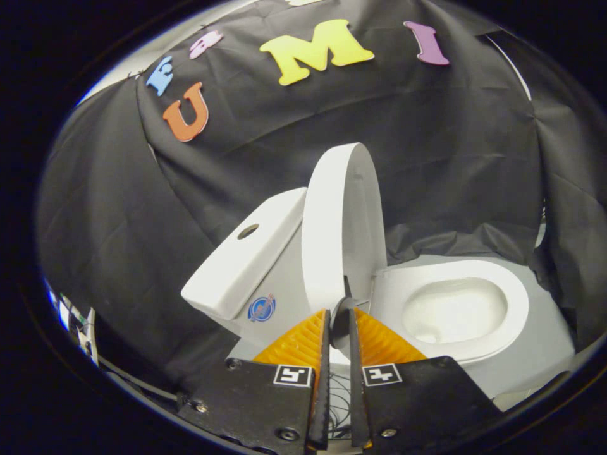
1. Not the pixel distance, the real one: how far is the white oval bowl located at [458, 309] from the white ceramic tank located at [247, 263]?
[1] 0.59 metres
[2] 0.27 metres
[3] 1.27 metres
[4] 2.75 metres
1
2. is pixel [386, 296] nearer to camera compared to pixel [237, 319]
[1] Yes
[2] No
2
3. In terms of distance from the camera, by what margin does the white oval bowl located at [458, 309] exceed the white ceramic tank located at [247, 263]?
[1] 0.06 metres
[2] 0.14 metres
2
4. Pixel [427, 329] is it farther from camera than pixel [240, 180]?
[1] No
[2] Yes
1
